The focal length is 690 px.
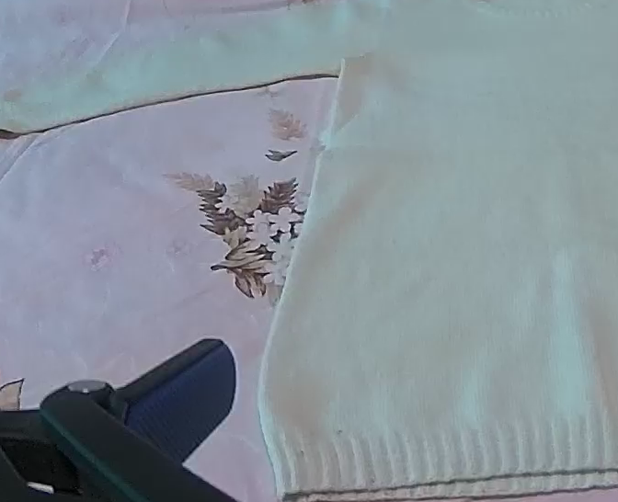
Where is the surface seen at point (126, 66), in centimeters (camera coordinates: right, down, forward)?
(-19.2, -18.1, 66.8)

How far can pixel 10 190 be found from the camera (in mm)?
551

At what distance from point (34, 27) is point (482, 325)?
2.194 ft

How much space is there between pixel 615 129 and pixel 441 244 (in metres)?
0.18

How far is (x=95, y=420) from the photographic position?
0.09m

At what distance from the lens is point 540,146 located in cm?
47.3

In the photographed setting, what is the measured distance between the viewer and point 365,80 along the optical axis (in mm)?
573

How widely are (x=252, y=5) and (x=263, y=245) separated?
1.265 ft

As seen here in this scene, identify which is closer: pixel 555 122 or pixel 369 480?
pixel 369 480

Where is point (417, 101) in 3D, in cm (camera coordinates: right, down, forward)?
(8.6, -12.0, 53.8)

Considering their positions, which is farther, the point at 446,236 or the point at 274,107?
the point at 274,107

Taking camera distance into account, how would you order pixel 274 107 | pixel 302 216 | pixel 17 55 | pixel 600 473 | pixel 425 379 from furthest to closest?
1. pixel 17 55
2. pixel 274 107
3. pixel 302 216
4. pixel 425 379
5. pixel 600 473

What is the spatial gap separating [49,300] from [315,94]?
280 millimetres

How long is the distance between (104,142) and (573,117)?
1.294ft

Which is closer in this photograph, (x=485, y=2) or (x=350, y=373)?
(x=350, y=373)

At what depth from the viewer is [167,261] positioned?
459 millimetres

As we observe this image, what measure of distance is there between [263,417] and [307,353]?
0.152 feet

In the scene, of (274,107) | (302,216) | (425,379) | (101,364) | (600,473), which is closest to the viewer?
(600,473)

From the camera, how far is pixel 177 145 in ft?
1.83

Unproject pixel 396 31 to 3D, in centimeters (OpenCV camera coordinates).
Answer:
(8.0, -21.0, 63.1)

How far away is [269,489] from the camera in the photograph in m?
0.33

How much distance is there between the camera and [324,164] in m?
0.50

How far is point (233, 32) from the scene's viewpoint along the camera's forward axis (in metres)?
0.69
